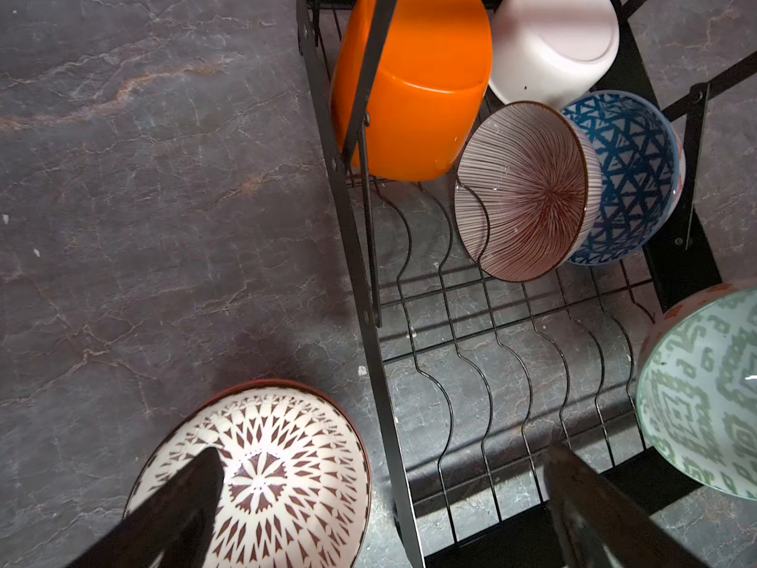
Sliding the camera sideways to get the green-patterned bowl seen at (748, 391) out of the shot quickest, which way should it move, left or right? left
Tapping the green-patterned bowl seen at (748, 391) on its left edge sends it which way, toward the centre or away from the centre of the image? away from the centre
